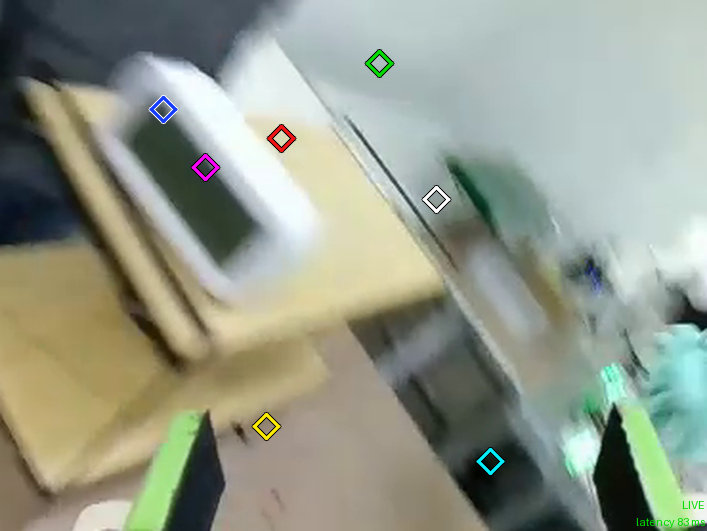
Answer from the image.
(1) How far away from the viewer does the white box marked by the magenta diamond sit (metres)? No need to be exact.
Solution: 0.39
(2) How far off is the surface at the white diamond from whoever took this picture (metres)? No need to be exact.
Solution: 2.42
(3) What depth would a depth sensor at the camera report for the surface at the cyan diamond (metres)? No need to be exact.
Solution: 2.66
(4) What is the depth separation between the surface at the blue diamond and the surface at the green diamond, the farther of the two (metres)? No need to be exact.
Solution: 2.73
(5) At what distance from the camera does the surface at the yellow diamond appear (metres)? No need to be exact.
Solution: 0.89
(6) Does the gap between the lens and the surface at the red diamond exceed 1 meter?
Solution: No.
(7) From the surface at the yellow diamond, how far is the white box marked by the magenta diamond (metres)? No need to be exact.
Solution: 0.58
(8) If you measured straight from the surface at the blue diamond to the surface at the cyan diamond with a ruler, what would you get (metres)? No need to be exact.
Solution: 2.51
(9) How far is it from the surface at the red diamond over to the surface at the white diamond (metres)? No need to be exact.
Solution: 1.84
